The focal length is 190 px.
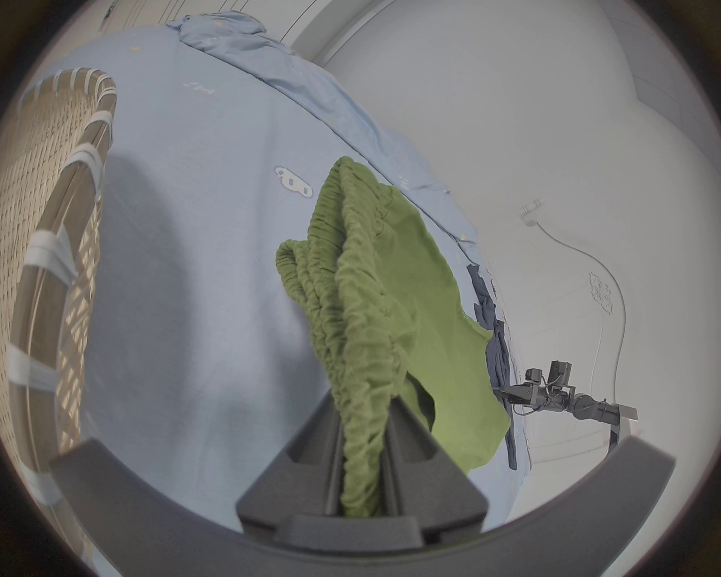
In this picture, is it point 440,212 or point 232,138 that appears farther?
point 440,212

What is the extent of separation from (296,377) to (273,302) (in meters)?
0.054

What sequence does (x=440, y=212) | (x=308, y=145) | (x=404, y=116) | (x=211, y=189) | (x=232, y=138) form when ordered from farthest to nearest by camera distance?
(x=404, y=116)
(x=440, y=212)
(x=308, y=145)
(x=232, y=138)
(x=211, y=189)

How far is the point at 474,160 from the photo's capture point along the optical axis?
3.969 feet

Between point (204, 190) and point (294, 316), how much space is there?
0.125 metres

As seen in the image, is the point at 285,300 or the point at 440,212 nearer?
the point at 285,300

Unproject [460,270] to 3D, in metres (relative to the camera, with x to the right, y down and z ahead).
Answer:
(0.322, -0.056, 0.580)

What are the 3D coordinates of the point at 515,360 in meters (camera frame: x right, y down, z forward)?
(0.780, 0.361, 0.777)

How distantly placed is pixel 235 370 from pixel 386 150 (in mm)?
553

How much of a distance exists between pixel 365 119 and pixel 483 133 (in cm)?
127.5

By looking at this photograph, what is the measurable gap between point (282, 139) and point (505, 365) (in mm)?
882

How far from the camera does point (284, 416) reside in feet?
0.338

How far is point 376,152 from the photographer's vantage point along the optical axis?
1.399 ft

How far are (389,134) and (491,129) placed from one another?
1.169 meters

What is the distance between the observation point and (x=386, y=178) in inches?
17.55

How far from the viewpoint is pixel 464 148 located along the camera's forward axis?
1.147 metres

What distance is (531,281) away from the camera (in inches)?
33.37

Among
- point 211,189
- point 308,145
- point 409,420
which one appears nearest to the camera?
point 409,420

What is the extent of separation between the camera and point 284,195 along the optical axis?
0.587 ft

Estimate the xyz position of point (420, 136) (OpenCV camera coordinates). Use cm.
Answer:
(42.9, -109.0, 113.7)

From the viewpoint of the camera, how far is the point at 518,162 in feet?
3.650

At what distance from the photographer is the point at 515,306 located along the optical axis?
34.79 inches
